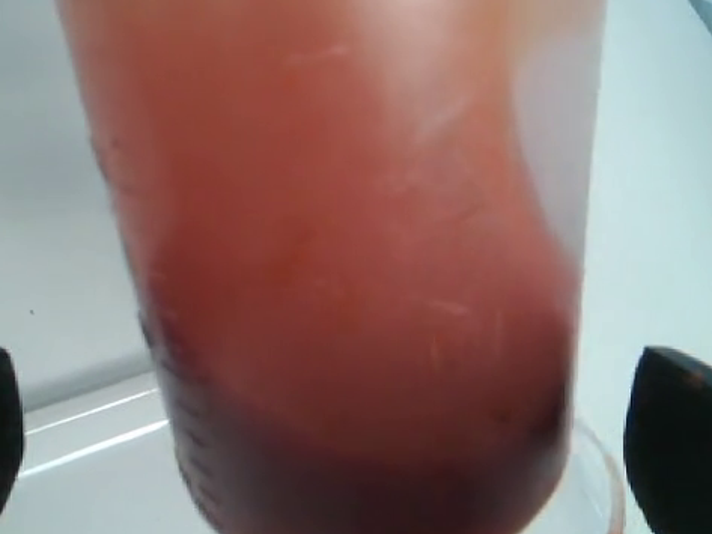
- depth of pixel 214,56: 6.7 centimeters
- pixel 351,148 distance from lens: 7.1 centimeters
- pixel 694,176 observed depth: 37.9 centimeters
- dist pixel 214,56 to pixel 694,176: 36.2 centimeters
